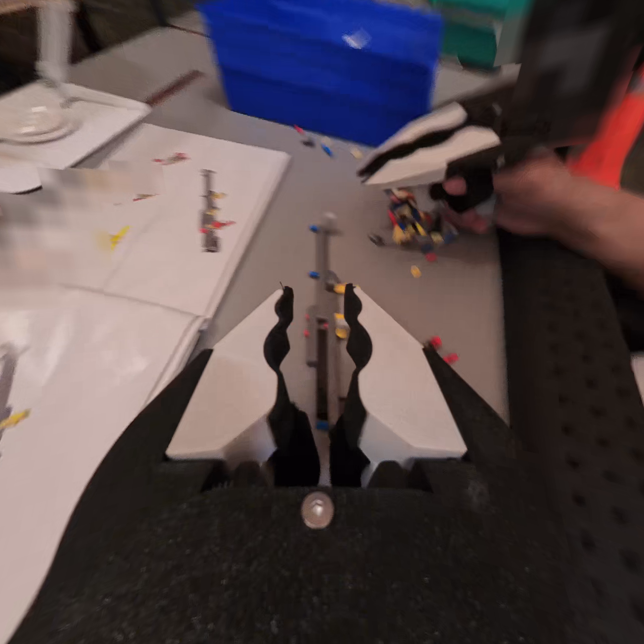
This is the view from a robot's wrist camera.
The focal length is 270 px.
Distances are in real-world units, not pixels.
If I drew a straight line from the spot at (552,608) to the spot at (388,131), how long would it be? 446 mm
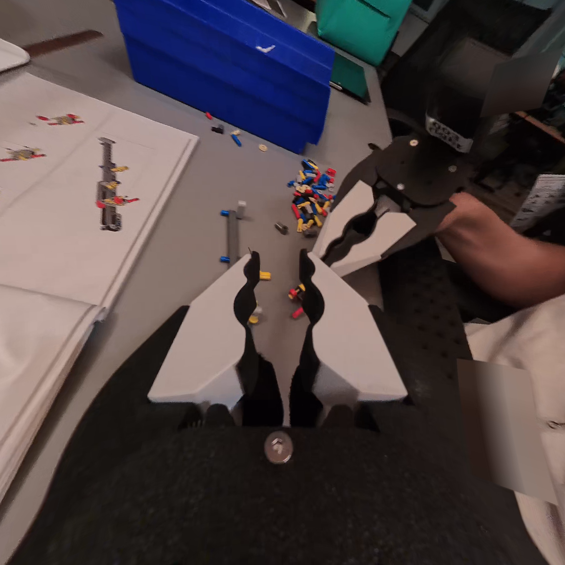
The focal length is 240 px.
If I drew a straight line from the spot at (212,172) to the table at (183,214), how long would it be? 86 mm
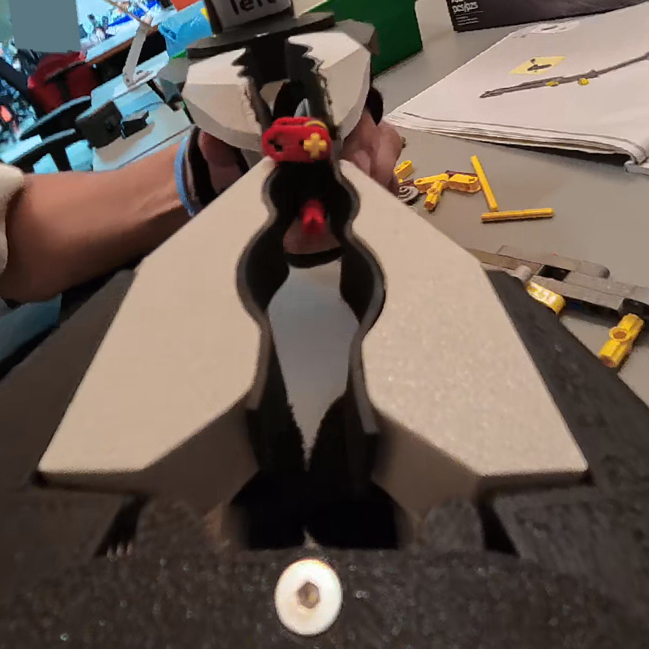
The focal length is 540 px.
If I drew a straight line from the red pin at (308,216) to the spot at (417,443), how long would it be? 71 mm
